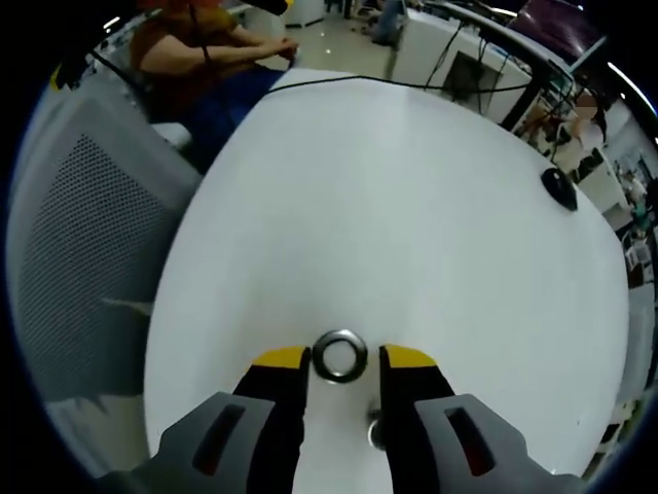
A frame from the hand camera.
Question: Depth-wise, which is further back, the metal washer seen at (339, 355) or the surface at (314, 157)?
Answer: the surface at (314, 157)

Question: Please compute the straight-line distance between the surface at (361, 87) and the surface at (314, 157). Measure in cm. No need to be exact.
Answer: about 15 cm

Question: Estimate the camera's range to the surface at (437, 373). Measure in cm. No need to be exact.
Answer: about 7 cm

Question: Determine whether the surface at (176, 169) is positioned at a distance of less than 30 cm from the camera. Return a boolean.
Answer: true

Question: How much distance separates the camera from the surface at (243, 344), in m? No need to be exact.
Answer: about 0.13 m

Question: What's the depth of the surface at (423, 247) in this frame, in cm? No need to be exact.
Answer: about 16 cm

